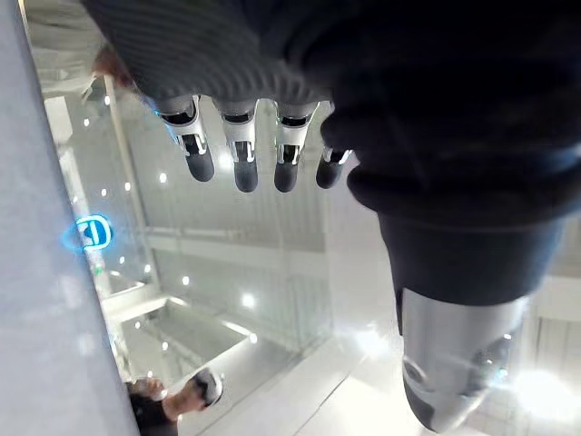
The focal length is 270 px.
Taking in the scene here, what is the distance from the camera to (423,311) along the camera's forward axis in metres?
0.066

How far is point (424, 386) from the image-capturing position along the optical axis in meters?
0.073

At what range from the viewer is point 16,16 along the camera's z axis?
295 mm

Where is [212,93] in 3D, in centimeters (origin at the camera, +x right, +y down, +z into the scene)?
(-2.3, -3.6, 7.5)

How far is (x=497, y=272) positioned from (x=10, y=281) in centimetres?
44.7

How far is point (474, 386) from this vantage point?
0.231 ft

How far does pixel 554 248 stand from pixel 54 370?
19.17 inches

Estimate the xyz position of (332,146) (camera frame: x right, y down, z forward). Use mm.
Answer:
(9, -21, 72)

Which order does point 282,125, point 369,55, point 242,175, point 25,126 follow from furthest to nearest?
1. point 25,126
2. point 242,175
3. point 282,125
4. point 369,55

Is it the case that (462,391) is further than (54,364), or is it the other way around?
(54,364)

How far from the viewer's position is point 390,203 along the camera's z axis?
0.061 metres

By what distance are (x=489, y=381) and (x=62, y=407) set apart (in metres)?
0.482

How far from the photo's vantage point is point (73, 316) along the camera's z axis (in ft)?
1.149

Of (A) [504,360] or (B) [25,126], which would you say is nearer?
(A) [504,360]

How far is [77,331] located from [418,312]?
1.451 feet

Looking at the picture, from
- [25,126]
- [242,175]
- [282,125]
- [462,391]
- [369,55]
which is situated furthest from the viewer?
[25,126]

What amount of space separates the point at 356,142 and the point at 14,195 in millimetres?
414

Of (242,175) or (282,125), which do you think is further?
(242,175)

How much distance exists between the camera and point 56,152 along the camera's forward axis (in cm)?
33.4

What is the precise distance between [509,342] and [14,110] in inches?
18.46

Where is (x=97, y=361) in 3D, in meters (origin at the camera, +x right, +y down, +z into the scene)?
(-0.273, 0.186, 0.371)

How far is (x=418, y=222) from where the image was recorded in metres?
0.061

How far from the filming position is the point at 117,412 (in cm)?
38.9
